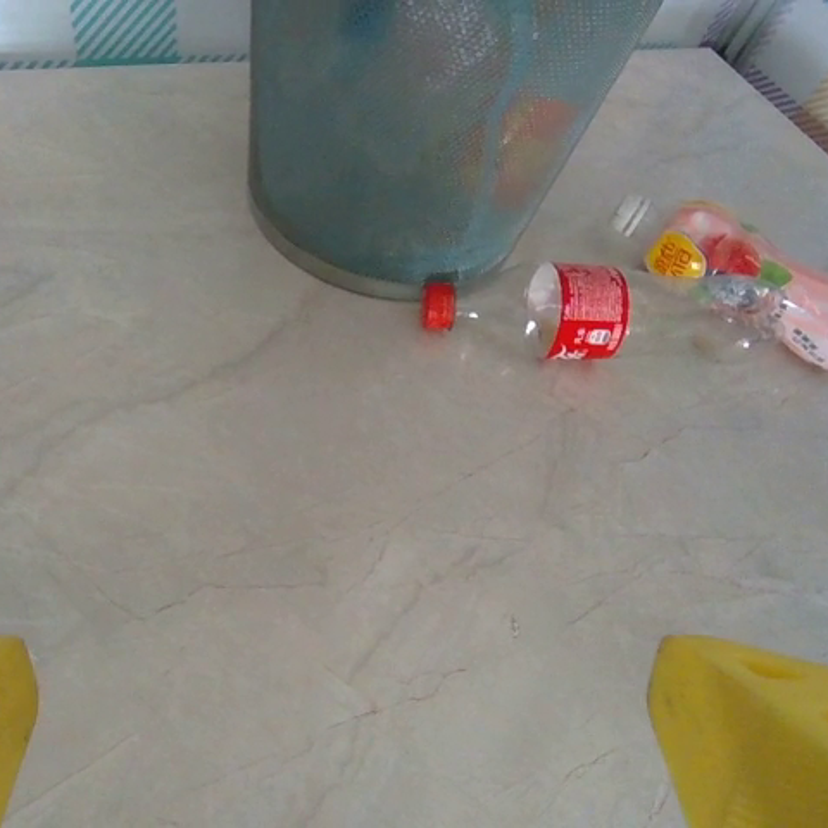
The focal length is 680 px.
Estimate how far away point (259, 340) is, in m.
0.434
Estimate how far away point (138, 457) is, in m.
0.373
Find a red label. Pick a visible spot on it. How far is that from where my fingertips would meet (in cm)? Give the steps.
Where the fingertips would meet: pixel (342, 672), depth ≈ 9.3 cm
Red label: pixel (594, 319), depth ≈ 43.0 cm
Ahead = object depth - fingertip depth = 43.0 - 9.3 = 33.7 cm
Right of the fingertips ≈ 16.3 cm
Down from the fingertips ≈ -9.7 cm
Distance = sqrt(ahead^2 + right^2 + down^2) = sqrt(33.7^2 + 16.3^2 + (-9.7)^2) = 38.7 cm
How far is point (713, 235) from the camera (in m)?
0.485
